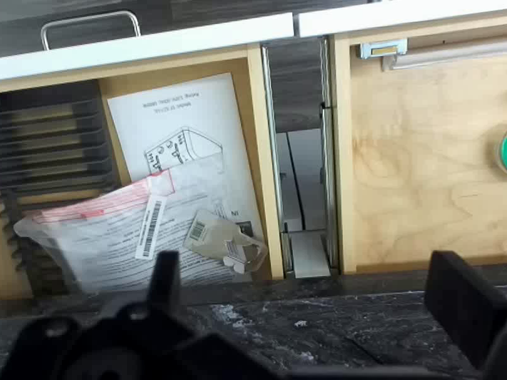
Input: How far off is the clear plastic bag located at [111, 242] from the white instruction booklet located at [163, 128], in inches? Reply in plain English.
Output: The distance is about 5.3 in.
